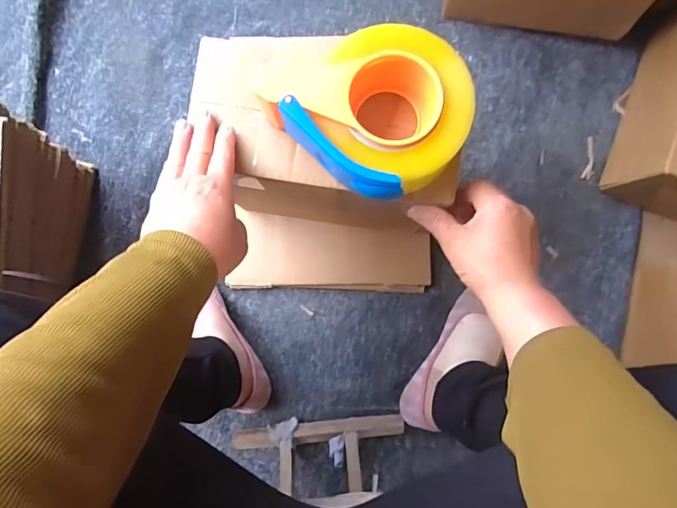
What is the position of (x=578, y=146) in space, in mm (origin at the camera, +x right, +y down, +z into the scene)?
(374, -168, 657)

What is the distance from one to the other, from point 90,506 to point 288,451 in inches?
15.95

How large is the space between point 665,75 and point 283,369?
2.243 feet

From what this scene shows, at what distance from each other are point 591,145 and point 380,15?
0.39 meters

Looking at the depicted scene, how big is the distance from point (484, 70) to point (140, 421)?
0.66m

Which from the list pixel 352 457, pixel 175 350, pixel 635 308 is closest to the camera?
pixel 175 350

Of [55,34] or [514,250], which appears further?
[55,34]

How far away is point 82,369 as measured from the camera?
0.763 ft

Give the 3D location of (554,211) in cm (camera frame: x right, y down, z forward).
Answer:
(33.5, -6.6, 65.5)

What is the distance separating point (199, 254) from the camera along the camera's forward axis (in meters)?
0.31

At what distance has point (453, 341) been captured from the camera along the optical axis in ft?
1.88

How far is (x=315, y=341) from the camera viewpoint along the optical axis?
25.07 inches

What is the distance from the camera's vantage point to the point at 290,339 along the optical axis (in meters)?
0.64

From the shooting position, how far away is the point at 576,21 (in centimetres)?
65.1

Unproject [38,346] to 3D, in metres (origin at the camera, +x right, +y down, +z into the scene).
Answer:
(-0.167, 0.052, 0.235)

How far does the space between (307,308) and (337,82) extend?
379 mm

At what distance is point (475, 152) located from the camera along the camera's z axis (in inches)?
25.88

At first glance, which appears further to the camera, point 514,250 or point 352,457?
point 352,457

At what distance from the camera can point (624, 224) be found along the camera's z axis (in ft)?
2.09

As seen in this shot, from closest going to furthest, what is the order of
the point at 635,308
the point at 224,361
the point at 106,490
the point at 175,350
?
the point at 106,490
the point at 175,350
the point at 224,361
the point at 635,308

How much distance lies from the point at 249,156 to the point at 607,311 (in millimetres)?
561

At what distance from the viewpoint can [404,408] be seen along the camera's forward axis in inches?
23.82
